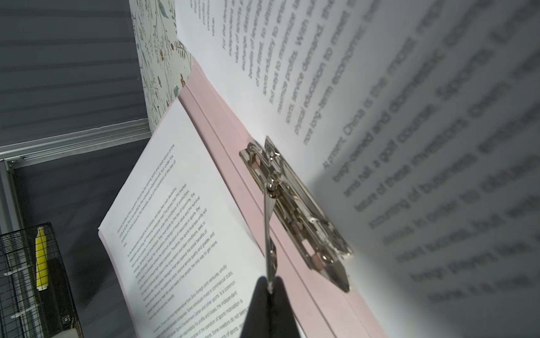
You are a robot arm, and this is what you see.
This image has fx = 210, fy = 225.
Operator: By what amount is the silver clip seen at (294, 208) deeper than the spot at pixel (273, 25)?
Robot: ~2.5 centimetres
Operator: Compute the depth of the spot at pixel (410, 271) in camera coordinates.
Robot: ~7.5 centimetres
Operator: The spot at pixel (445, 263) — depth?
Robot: ~6.4 centimetres
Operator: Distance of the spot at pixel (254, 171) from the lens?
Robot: ~14.1 centimetres
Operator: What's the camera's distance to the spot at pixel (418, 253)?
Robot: ~7.0 centimetres
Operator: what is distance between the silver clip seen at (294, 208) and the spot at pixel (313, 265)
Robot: ~3.2 centimetres
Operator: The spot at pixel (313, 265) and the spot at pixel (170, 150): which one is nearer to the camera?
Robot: The spot at pixel (313, 265)
